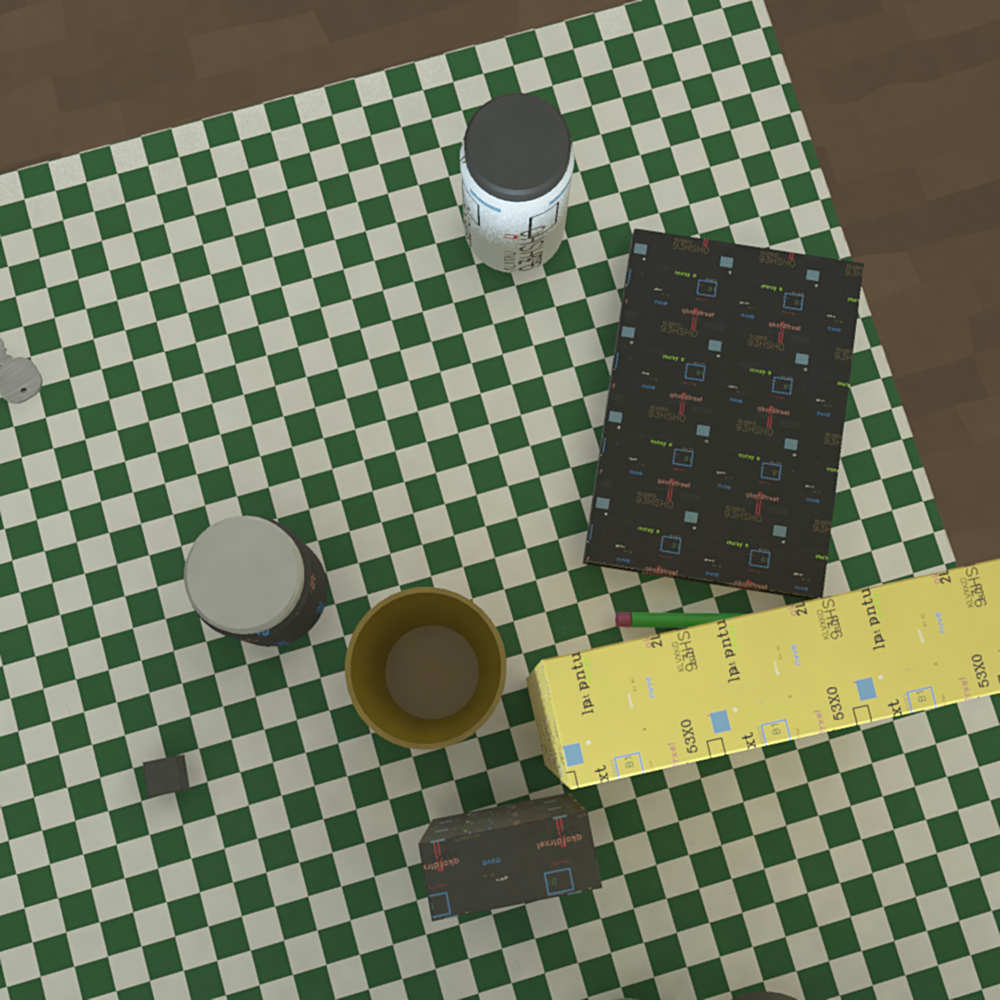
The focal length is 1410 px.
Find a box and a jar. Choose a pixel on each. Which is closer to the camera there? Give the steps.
Box: pixel (769, 676), depth ~ 57.3 cm
Jar: pixel (516, 181), depth ~ 76.5 cm
Depths: 57.3 < 76.5
Closer to the camera: box
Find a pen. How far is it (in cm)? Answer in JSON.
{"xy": [669, 619], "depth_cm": 85.6}
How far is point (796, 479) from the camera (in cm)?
85.7
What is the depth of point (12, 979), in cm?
83.1
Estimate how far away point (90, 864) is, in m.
0.84
